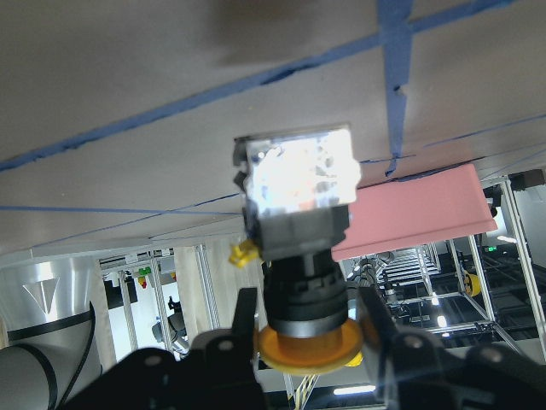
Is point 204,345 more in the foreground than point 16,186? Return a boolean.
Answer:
true
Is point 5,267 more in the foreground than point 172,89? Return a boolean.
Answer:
false
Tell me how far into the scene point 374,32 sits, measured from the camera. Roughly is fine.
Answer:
111 millimetres
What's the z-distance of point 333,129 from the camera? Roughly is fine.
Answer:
114 millimetres
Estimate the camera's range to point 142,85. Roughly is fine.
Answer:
115 millimetres
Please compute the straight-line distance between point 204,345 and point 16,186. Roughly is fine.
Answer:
149 millimetres
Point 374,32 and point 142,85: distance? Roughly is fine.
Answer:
68 millimetres
